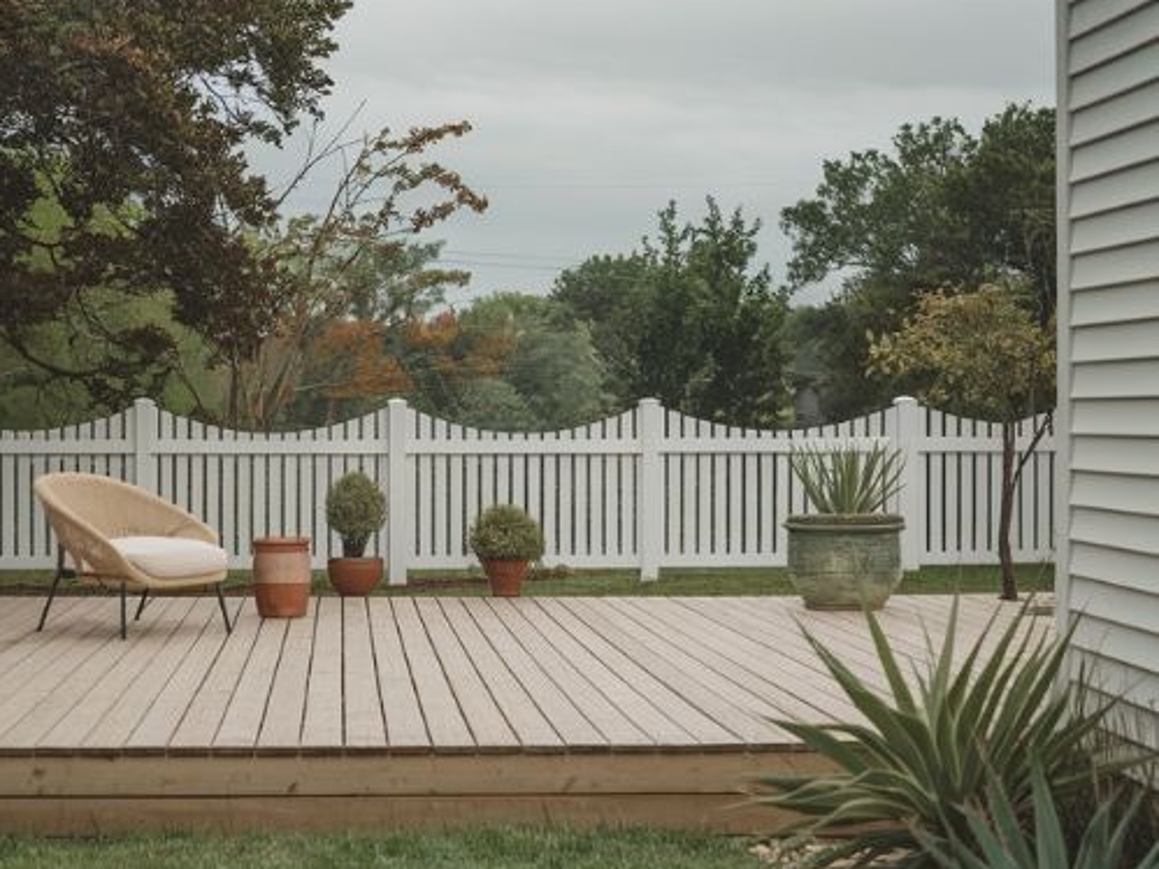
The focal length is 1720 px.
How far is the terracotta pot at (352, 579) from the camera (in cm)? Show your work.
Edge pixels: (328, 576), (383, 576)
Physical span ≈ 32.1 cm
Apparent span = 383 - 328 = 55 px
Depth = focal length × physical span / apparent span = 1720 × 32.1 / 55 = 1003.9 cm
